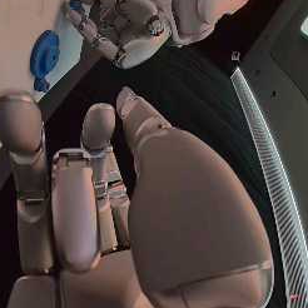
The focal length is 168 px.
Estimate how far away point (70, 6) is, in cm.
20.8
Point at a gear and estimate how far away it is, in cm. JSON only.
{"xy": [44, 54], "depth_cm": 20.4}
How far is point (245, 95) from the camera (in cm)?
250.0
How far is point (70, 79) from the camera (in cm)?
40.0
